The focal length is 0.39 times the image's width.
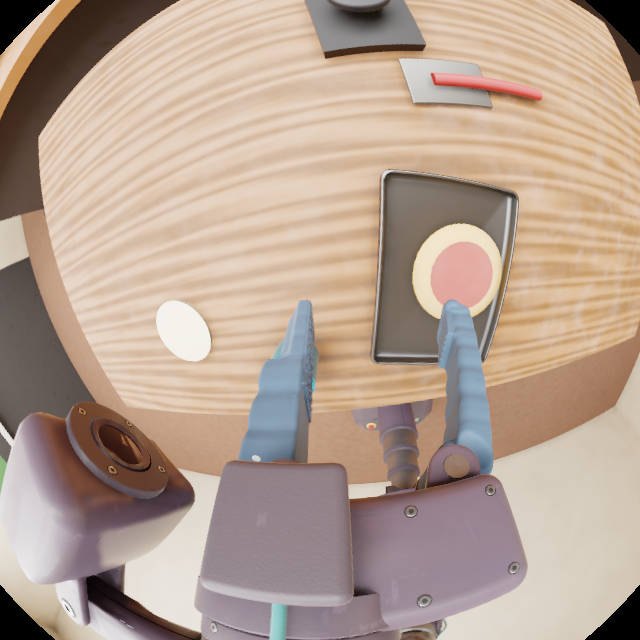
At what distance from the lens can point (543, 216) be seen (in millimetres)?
201

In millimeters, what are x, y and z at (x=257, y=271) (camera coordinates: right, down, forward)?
(-72, -56, 279)

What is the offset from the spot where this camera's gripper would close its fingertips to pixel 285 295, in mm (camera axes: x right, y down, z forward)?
(-35, -27, 85)

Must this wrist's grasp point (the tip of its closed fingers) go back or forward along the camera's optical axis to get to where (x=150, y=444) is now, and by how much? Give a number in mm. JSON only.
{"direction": "back", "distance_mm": 131}

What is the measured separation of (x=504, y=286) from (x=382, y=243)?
15.7 centimetres

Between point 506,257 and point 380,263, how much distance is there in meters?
0.155

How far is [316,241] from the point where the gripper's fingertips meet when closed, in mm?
98

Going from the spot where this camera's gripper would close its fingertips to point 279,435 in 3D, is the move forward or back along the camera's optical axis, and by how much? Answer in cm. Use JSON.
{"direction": "back", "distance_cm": 11.4}

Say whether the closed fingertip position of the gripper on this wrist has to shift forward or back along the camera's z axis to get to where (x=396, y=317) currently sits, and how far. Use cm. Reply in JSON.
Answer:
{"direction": "forward", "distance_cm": 7.7}

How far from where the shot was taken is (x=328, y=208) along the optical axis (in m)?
0.240

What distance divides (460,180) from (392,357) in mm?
219

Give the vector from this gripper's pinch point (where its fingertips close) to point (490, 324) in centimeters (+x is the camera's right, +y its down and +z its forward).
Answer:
(22.1, 0.7, 6.2)

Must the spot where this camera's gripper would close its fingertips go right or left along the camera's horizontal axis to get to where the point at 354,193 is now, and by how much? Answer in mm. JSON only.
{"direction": "right", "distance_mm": 40}

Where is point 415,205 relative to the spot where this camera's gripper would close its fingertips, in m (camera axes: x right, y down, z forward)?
(0.102, -0.116, 0.020)

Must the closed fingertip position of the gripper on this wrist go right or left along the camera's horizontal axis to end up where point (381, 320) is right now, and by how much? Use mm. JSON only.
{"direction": "right", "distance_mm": 77}

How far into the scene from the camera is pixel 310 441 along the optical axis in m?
1.626

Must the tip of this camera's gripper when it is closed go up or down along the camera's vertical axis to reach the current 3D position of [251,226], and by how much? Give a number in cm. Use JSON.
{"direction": "up", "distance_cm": 10.2}

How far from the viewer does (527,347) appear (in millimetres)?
280

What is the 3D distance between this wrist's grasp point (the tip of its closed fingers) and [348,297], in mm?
90

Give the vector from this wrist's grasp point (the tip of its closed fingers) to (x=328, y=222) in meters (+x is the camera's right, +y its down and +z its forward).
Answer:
(0.014, -0.100, 0.043)
